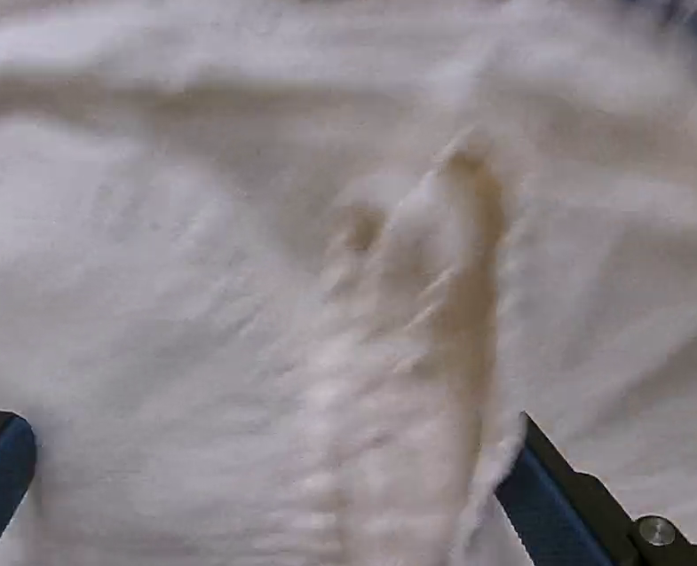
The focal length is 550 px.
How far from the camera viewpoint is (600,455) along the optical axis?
0.425 feet

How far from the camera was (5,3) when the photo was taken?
0.542ft

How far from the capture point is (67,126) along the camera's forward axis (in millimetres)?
127

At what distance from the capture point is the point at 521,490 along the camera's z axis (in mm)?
99

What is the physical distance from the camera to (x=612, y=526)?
75mm

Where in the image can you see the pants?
(469, 363)
